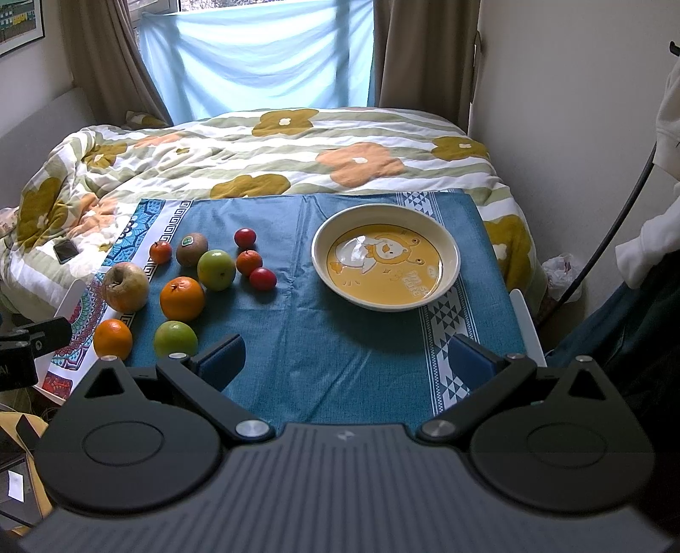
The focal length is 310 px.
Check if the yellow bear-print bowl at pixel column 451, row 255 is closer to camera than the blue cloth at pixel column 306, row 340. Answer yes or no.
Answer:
No.
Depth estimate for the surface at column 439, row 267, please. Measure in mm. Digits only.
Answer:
430
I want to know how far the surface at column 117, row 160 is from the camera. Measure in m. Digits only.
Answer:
1.058
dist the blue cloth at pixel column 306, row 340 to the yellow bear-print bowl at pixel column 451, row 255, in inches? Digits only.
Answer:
9.0
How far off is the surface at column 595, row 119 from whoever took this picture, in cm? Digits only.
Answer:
61.8
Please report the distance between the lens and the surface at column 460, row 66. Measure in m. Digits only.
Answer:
1.293
